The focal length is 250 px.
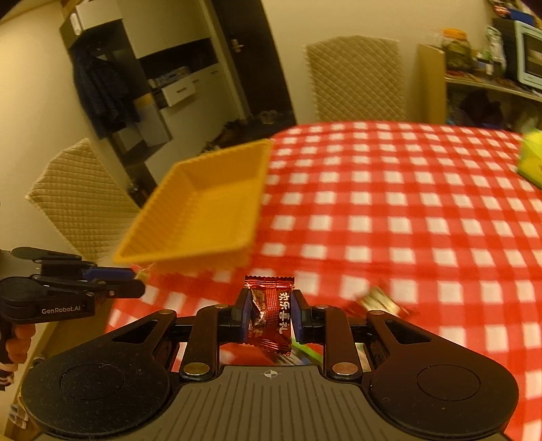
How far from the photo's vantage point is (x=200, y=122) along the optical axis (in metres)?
2.420

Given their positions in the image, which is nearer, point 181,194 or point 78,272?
point 78,272

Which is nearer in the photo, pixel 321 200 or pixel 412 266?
pixel 412 266

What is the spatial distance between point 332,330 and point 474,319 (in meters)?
0.229

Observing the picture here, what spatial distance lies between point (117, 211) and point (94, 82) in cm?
129.8

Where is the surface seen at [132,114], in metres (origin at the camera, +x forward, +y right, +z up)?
(1.837, -1.229, 1.075)

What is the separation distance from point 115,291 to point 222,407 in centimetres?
19.2

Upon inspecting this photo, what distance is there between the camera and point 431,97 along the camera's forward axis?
852mm

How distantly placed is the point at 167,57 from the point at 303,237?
265.2 centimetres

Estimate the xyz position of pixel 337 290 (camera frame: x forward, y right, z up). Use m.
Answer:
(0.269, 0.074, -0.061)

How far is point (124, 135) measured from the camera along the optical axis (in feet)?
6.560

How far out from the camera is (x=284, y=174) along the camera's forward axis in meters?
0.470

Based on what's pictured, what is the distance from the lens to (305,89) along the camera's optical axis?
4.071 ft

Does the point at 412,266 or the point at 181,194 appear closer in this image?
the point at 412,266

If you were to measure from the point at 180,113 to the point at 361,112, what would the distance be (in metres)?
1.790

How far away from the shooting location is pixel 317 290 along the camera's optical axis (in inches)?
10.90

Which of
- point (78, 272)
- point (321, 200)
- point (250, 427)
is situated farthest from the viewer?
point (321, 200)

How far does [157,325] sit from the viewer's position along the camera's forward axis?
79mm

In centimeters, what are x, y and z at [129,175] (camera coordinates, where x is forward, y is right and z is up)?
(206.1, -130.7, 55.2)

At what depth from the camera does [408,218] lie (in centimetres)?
31.2

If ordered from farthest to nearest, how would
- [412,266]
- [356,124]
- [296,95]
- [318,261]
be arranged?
[296,95] > [356,124] > [318,261] > [412,266]

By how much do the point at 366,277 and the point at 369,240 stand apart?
5.9cm

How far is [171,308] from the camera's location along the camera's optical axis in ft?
1.032
